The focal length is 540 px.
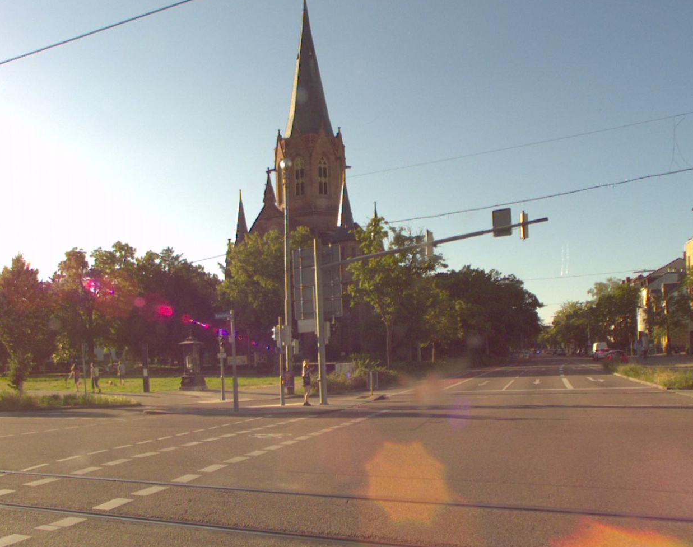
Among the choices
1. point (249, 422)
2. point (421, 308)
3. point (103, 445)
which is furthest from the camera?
point (421, 308)

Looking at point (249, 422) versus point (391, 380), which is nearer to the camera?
point (249, 422)

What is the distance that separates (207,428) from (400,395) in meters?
13.7

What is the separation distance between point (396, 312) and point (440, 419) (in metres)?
29.2

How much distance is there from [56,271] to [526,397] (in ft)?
228

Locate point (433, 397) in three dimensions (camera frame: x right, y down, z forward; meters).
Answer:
(3.58, 5.25, 23.17)

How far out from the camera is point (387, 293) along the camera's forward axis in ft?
152

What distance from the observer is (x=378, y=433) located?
1132cm

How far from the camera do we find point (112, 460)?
8.38 metres

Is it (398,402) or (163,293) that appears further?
(163,293)

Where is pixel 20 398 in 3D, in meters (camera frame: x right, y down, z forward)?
(-14.26, 5.29, 21.79)

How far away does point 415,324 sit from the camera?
5012 centimetres

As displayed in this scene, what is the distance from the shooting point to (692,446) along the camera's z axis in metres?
9.10

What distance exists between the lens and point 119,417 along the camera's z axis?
55.9 feet

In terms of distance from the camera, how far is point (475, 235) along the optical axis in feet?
63.9

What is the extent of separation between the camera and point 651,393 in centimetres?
2068

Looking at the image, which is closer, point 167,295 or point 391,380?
point 391,380

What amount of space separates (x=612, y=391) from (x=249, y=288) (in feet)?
123

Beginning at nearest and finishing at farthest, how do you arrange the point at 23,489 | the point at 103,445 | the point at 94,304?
the point at 23,489, the point at 103,445, the point at 94,304

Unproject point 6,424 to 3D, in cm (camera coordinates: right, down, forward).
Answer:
(-1041, 445, 1510)

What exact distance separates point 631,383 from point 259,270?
120ft

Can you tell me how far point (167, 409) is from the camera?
819 inches

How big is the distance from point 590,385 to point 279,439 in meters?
20.5
